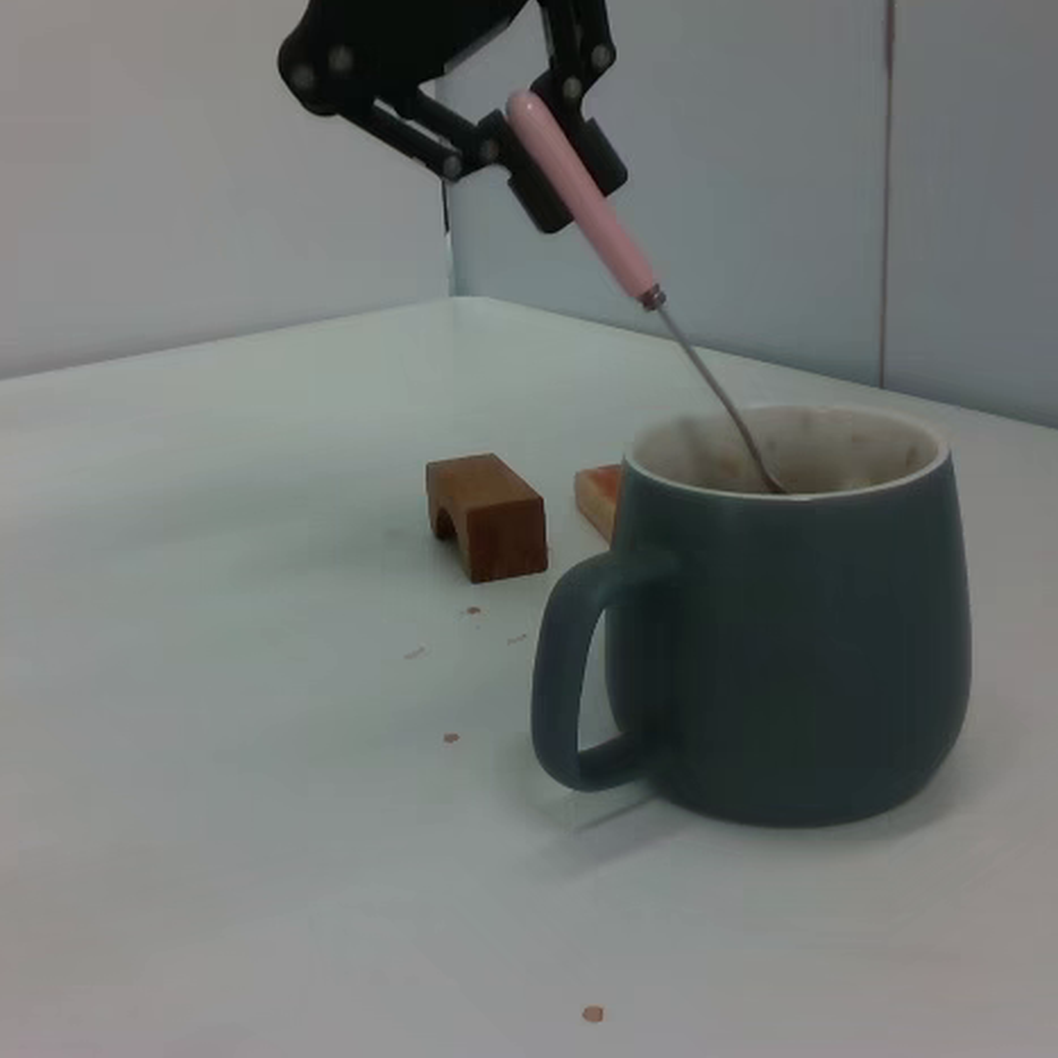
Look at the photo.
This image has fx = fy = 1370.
The cup less wide than 26 centimetres? Write 1 for yes and 0 for no. 1
the depth at the cup? Give it in centimeters. 32.2 centimetres.
